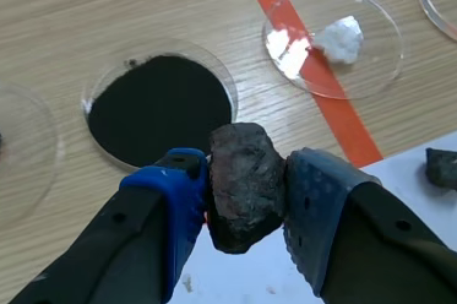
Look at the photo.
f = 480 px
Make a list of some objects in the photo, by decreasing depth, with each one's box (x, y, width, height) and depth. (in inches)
1. white rock: [312, 16, 51, 49], 11.7 in
2. black powder: [87, 55, 145, 112], 11.2 in

